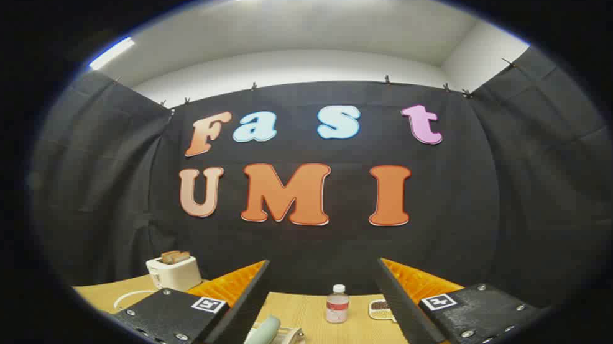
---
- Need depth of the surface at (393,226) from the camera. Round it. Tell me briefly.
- Roughly 71 cm.
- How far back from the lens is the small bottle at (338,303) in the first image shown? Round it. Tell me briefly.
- Around 41 cm.
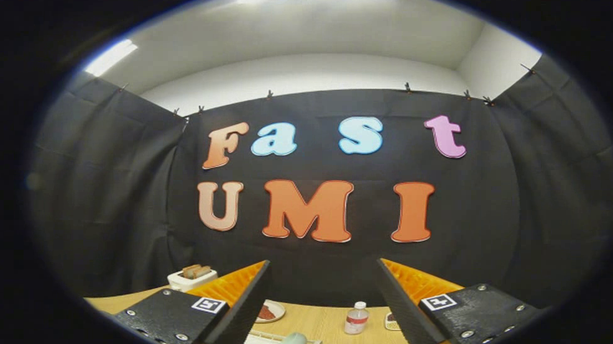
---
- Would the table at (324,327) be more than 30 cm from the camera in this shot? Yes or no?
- Yes
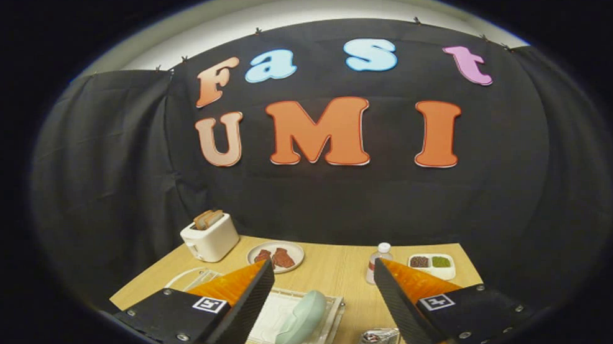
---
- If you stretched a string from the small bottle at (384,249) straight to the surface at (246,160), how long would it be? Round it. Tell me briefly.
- Best guess: 66 cm.
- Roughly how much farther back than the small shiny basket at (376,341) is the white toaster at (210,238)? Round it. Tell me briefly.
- By about 35 cm.
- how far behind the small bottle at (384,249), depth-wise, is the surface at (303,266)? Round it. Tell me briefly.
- Something like 18 cm.
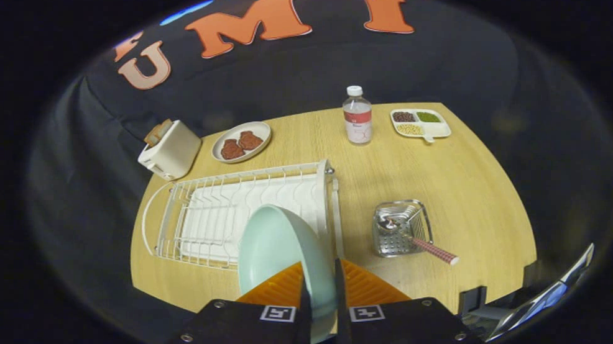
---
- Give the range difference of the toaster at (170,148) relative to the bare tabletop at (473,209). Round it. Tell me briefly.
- By about 21 cm.
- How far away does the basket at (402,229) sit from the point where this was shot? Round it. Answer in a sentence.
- It's about 32 cm away.
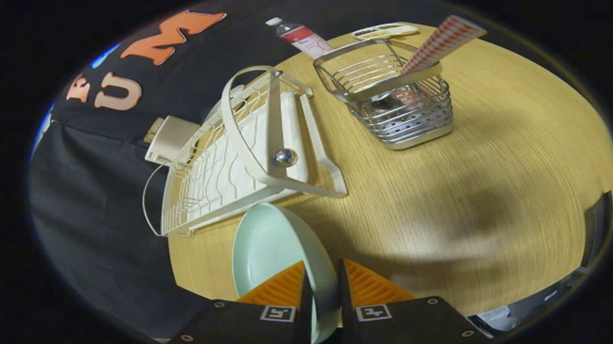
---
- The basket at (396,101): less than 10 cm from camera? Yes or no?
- No
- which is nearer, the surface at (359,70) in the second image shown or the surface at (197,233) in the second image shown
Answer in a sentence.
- It looks like the surface at (197,233) in the second image shown is nearer.
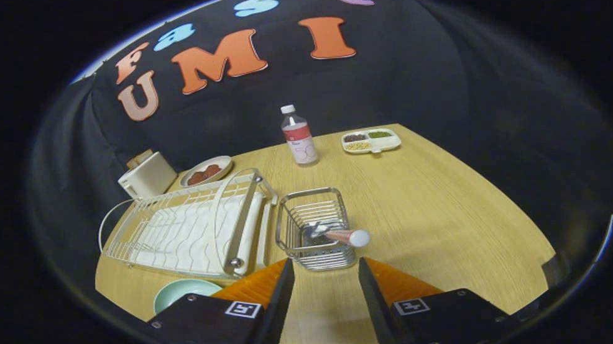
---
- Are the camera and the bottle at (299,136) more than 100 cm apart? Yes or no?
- No
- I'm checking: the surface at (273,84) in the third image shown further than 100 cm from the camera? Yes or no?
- No
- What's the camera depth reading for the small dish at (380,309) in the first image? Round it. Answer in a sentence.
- It's 48 cm away.
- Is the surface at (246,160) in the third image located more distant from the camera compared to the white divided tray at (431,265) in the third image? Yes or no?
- Yes
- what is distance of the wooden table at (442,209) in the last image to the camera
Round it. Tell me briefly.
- Looks like 28 cm.
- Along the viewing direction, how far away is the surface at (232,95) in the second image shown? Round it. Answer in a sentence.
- It's roughly 149 cm from the lens.
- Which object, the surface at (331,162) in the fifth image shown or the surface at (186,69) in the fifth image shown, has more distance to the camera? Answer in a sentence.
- The farther one is the surface at (186,69) in the fifth image shown.
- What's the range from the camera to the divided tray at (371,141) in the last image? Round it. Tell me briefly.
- Looks like 54 cm.
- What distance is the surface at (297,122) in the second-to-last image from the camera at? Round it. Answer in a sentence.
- That's 29 cm.
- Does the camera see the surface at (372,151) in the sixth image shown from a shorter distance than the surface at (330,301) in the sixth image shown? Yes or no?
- No
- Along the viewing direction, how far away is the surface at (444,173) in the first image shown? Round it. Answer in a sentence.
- The surface at (444,173) in the first image shown sits about 74 cm away.
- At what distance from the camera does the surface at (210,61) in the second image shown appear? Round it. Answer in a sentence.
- I'd estimate 155 cm.
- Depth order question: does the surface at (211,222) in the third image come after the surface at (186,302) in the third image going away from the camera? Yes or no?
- Yes
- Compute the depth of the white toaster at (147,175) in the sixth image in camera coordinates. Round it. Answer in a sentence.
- The white toaster at (147,175) in the sixth image sits about 56 cm away.
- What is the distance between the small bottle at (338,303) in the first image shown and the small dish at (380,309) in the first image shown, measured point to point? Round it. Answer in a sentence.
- The distance is about 21 cm.
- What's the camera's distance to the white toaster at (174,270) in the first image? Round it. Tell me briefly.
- 50 cm, roughly.
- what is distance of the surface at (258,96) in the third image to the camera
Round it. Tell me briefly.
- Somewhere near 74 cm.
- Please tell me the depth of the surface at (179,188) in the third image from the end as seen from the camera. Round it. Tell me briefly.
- 55 cm.
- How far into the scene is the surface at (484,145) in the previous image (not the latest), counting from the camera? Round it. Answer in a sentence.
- The camera is 13 cm from the surface at (484,145) in the previous image (not the latest).
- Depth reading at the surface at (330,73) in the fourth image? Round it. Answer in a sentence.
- It's about 60 cm away.
